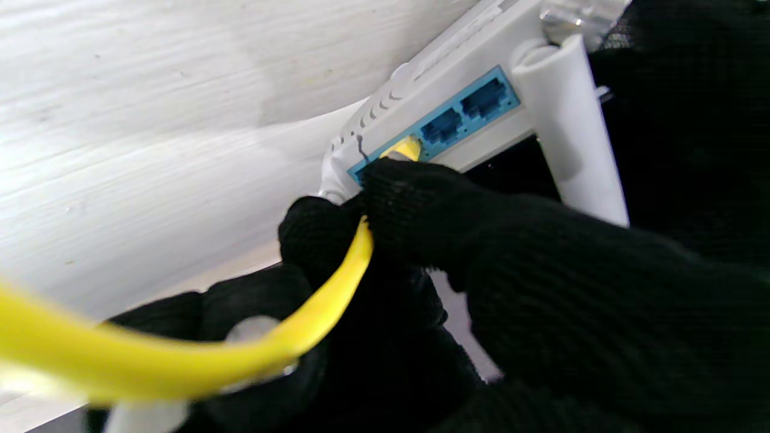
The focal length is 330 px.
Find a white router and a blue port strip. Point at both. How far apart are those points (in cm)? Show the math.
White router: pixel (495, 86), depth ≈ 11.2 cm
Blue port strip: pixel (474, 119), depth ≈ 11.8 cm
Offset in the image plane ≈ 1.1 cm
Depth offset = 11.8 - 11.2 = 0.6 cm
Straight-line distance = √(offset in the image plane² + depth offset²) = √(1.1² + 0.6²) = 1.3 cm
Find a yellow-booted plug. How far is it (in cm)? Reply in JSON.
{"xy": [405, 151], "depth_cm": 12.9}
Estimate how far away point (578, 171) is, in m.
0.105
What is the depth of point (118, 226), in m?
0.194
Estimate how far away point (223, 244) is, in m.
0.306
